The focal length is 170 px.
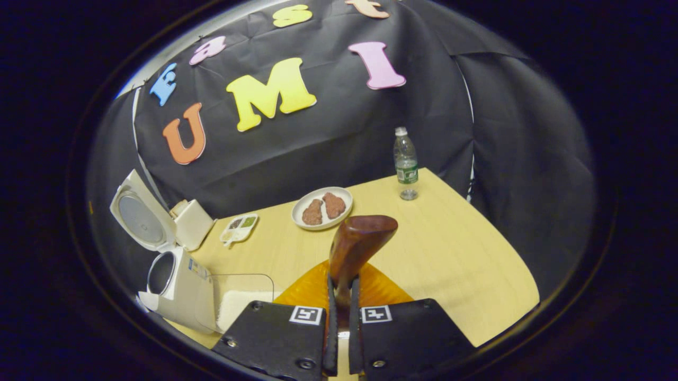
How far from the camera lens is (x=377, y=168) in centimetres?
71.6

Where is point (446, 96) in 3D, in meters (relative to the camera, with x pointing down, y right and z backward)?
(-0.526, 0.504, -0.557)

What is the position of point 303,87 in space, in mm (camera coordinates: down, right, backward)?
(-493, -149, -549)

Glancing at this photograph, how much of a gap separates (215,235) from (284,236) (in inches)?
15.16

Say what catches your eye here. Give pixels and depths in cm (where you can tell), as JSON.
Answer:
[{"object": "small sauce dish", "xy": [239, 228], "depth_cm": 55.1}, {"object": "water bottle", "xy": [405, 161]}, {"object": "brown wooden spoon", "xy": [360, 241], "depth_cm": 8.0}, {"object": "white boxy container", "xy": [193, 221]}, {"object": "wooden table", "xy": [456, 249], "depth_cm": 27.1}, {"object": "open cooker", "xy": [177, 288]}]

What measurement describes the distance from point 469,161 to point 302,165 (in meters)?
0.874

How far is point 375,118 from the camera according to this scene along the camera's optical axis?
61.8 cm

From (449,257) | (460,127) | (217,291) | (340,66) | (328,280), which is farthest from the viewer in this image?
(460,127)

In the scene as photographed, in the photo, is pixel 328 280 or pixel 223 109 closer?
pixel 328 280

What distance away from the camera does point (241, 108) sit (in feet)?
1.823

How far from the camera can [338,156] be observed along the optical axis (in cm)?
67.8

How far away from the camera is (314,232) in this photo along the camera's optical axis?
0.458 metres

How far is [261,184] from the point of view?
701 mm

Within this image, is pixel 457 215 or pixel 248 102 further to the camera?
pixel 248 102

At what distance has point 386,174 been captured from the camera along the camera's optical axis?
735 millimetres

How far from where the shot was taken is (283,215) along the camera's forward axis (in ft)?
1.908

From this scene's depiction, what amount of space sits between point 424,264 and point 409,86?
752 mm

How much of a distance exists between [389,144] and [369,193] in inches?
11.34
